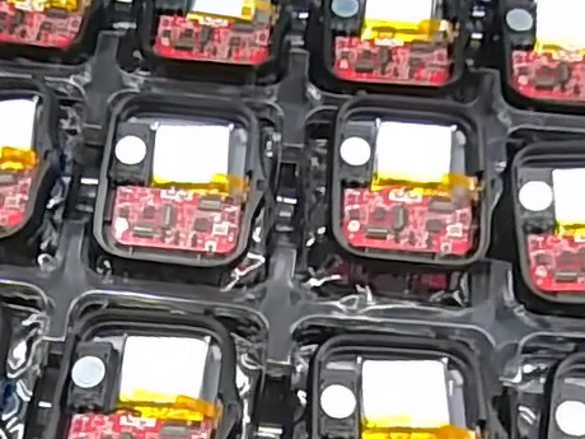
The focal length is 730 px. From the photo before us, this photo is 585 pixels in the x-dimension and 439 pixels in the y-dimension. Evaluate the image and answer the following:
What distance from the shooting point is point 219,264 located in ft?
0.558

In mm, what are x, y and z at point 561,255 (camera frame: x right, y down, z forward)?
(63, 9, 182)

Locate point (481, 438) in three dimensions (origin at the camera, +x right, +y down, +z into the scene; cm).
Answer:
(3.8, 4.5, 15.2)

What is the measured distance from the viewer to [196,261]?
0.170 meters

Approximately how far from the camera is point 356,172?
0.179 metres

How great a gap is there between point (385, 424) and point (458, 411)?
0.017 meters

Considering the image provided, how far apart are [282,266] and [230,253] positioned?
16 mm

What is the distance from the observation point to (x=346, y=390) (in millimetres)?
156

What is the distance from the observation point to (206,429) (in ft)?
0.474

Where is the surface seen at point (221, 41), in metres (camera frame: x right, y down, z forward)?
(-0.020, -0.047, 0.199)

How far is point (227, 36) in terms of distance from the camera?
201 mm

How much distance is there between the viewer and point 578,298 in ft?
0.599

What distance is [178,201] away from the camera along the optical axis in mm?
174

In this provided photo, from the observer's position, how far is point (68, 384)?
0.150m
